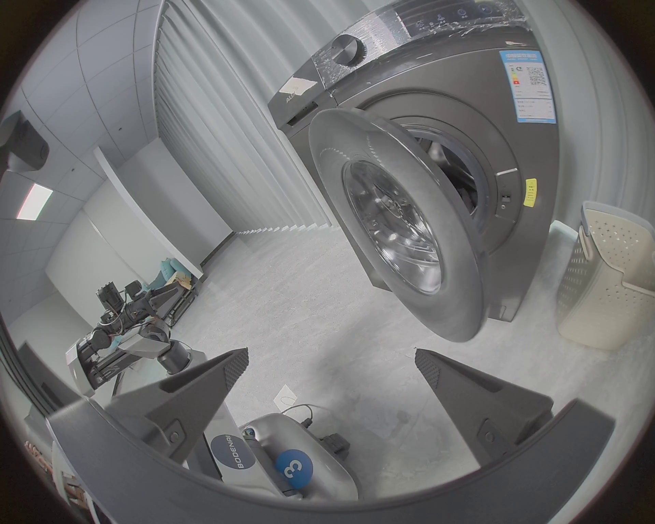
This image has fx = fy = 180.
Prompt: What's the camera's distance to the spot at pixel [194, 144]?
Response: About 1680 millimeters.

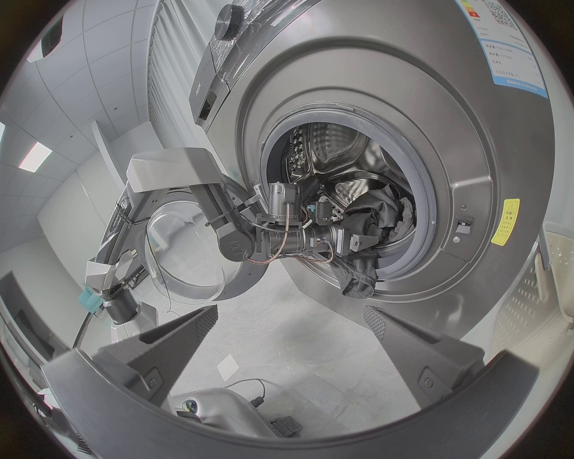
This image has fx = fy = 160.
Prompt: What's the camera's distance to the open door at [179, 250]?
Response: About 391 millimeters.

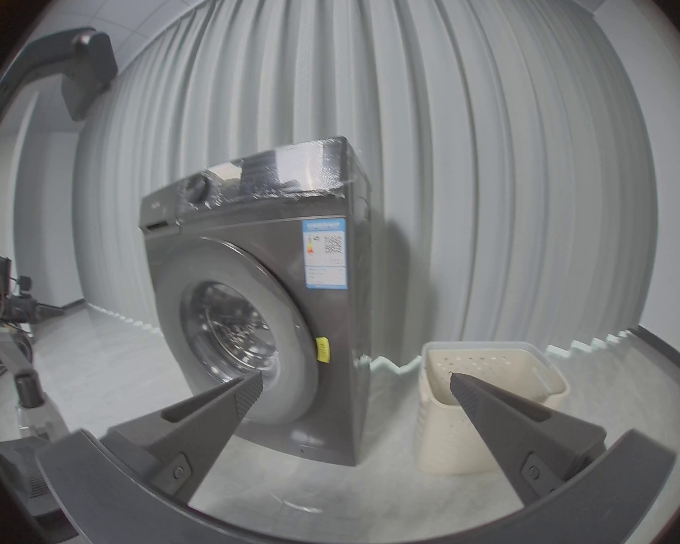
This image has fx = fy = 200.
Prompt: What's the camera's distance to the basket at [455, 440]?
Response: About 340 millimeters.

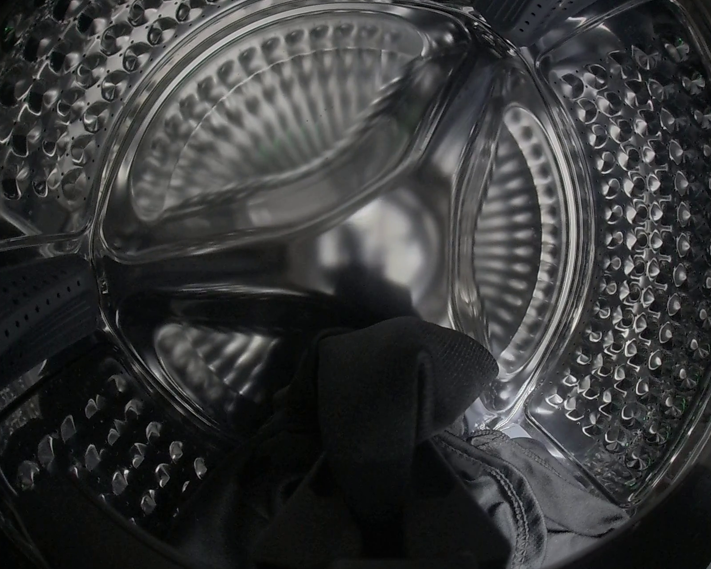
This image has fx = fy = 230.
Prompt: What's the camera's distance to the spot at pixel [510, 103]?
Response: About 156 millimeters.

